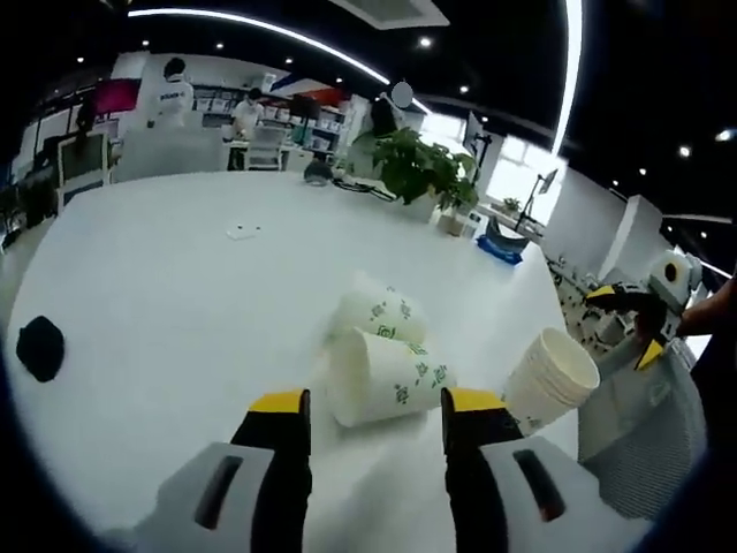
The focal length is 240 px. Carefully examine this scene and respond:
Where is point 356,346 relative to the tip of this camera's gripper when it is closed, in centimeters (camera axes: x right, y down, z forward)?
(-0.9, -0.5, 3.0)

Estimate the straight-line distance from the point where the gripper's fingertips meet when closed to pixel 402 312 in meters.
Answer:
0.098

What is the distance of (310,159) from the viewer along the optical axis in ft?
9.500

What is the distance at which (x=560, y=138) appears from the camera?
2.909 meters

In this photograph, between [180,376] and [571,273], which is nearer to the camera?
[180,376]

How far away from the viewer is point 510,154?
458.0 centimetres

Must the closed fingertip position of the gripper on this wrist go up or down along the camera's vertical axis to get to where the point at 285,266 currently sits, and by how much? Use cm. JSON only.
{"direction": "up", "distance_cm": 6.3}

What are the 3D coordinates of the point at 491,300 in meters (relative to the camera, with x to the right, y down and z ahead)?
(0.230, 0.048, 0.438)

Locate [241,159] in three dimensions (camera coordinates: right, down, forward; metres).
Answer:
(-1.554, -1.360, 2.317)

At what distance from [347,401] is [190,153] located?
3.187ft

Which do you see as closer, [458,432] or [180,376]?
[458,432]

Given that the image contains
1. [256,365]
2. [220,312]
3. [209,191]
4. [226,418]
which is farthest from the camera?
[209,191]

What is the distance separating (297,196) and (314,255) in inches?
15.01

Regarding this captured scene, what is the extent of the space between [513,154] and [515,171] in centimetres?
41.6

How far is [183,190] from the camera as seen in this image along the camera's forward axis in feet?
1.621

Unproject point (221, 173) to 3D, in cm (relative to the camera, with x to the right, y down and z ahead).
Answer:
(-58.7, -39.4, 74.7)

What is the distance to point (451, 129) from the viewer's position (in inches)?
199.89

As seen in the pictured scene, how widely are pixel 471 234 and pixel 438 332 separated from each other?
652 millimetres

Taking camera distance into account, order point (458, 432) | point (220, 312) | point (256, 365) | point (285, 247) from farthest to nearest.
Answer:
point (285, 247) → point (220, 312) → point (256, 365) → point (458, 432)

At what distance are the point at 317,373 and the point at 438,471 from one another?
133 mm

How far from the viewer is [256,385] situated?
166 mm

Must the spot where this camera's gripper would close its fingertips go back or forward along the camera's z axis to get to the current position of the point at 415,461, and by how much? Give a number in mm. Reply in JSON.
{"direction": "forward", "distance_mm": 21}

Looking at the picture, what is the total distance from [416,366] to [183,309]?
235mm

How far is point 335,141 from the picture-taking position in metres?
5.502

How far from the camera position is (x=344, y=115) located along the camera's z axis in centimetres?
527.8

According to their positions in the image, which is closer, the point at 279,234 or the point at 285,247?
the point at 285,247

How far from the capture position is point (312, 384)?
188 mm
